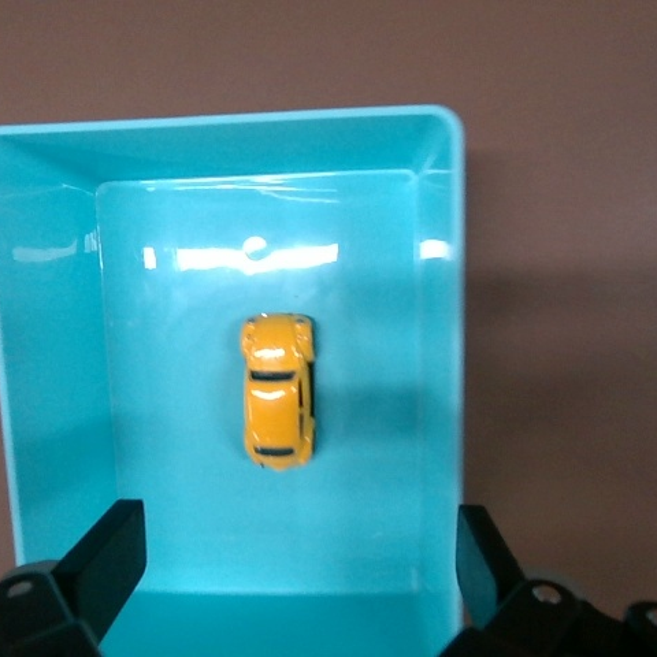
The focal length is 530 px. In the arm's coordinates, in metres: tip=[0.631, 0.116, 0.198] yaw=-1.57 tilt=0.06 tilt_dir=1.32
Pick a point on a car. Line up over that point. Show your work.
Car: at (275, 390)
Spot straight below the gripper: (339, 402)
Gap right in the image ≈ -0.038 m
Gap up in the image ≈ 0.014 m
Image right, in the arm's axes = (cos(yaw), sin(yaw)) = (cos(-1.57), sin(-1.57)) = (0.001, -1.000)
Image up, in the arm's axes = (-sin(yaw), cos(yaw)) = (1.000, 0.001)
Move = gap right * image right + gap up * image up = -0.038 * (0.001, -1.000) + 0.014 * (1.000, 0.001) = (0.014, 0.038) m
Goal = tip + move = (0.631, 0.116) + (0.014, 0.038) = (0.645, 0.154) m
Length of the move = sqrt(0.014^2 + 0.038^2) = 0.040 m
Lined up to begin with (within 0.02 m)? 0.040 >= 0.02, so no
